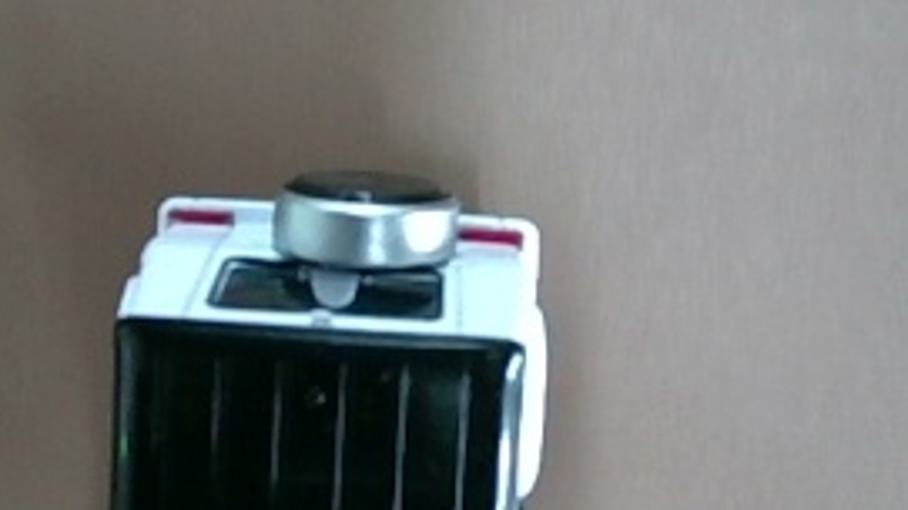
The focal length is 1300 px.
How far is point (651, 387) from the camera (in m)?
0.192
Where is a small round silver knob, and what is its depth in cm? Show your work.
Pixel: (340, 219)
Edges: (276, 221), (457, 221)
Size in pixels = 457 − 276 = 181 px
Actual size ≈ 2.0 cm
Distance from the camera = focal length × actual size / size in pixels = 1300 × 2.0 / 181 = 14.4 cm
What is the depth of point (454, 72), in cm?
18.7
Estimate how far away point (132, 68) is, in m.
0.188
